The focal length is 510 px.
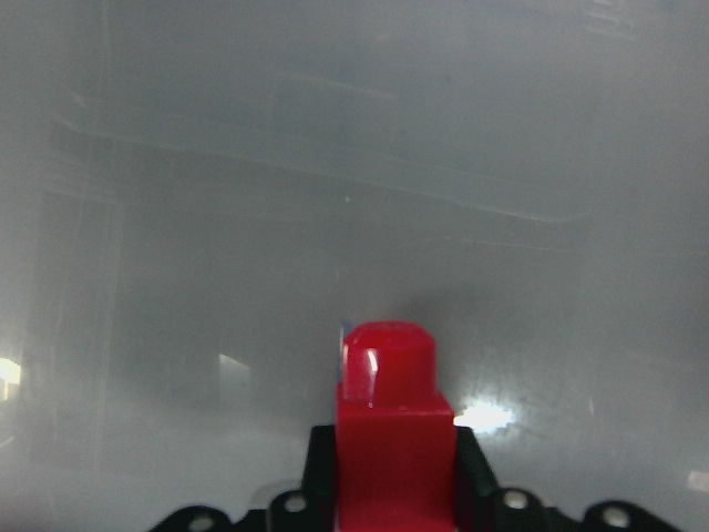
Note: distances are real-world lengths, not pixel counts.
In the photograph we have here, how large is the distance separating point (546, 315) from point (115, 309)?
141mm

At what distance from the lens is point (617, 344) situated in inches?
6.90

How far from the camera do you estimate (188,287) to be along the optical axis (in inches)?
6.44

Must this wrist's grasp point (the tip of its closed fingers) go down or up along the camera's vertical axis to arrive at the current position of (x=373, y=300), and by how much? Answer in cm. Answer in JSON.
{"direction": "up", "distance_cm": 4.7}

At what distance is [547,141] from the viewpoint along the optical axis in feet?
0.55

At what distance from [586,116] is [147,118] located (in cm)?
14.0

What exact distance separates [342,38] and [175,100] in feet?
0.18

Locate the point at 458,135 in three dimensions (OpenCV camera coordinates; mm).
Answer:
(32, -42, 166)

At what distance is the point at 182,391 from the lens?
16.6 cm

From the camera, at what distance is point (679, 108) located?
0.558 feet

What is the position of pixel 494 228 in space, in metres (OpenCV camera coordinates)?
(0.045, -0.012, 0.169)

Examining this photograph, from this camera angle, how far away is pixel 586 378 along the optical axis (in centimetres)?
17.6

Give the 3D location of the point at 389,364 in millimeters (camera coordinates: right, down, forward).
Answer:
(8, 27, 139)

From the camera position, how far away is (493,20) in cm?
16.3

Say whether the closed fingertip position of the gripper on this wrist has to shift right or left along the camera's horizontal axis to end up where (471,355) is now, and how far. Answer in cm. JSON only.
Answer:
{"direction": "right", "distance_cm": 2.6}

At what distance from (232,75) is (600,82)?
11.9 centimetres

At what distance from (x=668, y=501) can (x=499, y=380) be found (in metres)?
0.08

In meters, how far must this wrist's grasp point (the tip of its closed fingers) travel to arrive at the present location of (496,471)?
0.04

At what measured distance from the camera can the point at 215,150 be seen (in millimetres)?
161

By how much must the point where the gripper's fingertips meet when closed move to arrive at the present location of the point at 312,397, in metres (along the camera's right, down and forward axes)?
(-0.027, -0.015, 0.009)

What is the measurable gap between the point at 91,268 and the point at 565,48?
6.58 inches

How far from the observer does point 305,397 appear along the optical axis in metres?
0.17
